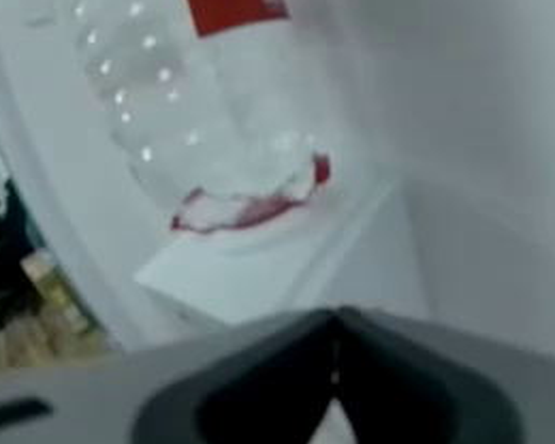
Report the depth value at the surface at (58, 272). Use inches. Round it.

Approximately 74 in

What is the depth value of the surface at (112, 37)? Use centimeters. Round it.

Approximately 25 cm

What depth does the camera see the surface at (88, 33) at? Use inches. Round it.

Approximately 10 in

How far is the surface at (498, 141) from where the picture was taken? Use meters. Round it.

Approximately 0.32 m

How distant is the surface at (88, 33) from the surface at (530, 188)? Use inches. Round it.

Approximately 21 in

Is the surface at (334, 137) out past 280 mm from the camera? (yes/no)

Yes

